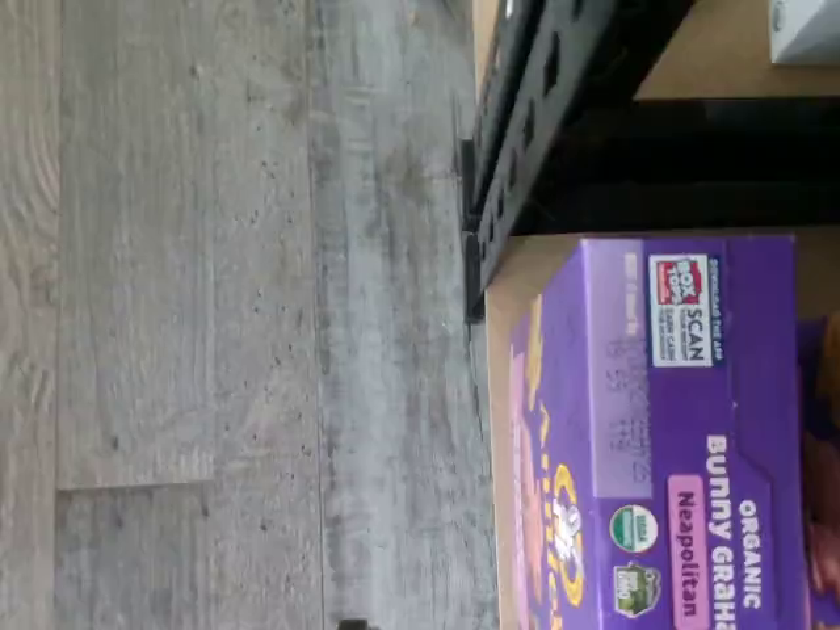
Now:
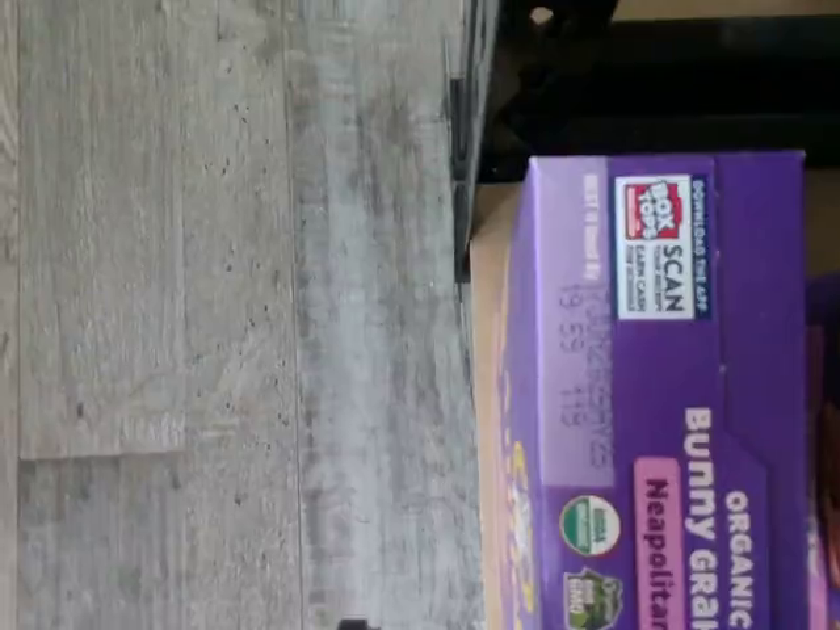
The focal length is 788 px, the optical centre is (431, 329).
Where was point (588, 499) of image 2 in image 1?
[632, 508]
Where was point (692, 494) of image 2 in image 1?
[713, 503]
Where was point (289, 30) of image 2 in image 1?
[313, 93]
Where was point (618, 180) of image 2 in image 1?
[651, 258]
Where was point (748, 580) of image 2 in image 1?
[758, 570]
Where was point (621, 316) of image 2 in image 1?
[655, 364]
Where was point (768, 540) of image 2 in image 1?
[773, 538]
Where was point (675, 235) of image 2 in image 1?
[696, 301]
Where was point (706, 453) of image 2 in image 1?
[723, 471]
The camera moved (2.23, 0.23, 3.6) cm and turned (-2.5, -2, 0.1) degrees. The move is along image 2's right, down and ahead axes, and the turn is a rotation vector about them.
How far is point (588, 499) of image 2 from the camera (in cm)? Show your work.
In image 1: (632, 508)
Lens distortion: small
Corrected for the turn = (632, 508) rotated by (2.5, 2, -0.1) degrees = (660, 473)
Shift in x = 660 - 588 = 72 px
Pixels from centre = 660 - 431 = 229 px
Depth = (focal length × move right - pixels from centre × move ahead) / shift = (788 × 2.23 - 229 × 3.6) / 72 = (1757.24 - 824.4) / 72 = 932.84 / 72 = 13.0 cm
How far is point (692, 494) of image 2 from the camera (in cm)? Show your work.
In image 1: (713, 503)
Lens distortion: small
Corrected for the turn = (713, 503) rotated by (2.5, 2, -0.1) degrees = (742, 469)
Shift in x = 742 - 692 = 50 px
Pixels from centre = 742 - 431 = 311 px
Depth = (focal length × move right - pixels from centre × move ahead) / shift = (788 × 2.23 - 311 × 3.6) / 50 = (1757.24 - 1119.6) / 50 = 637.64 / 50 = 12.8 cm
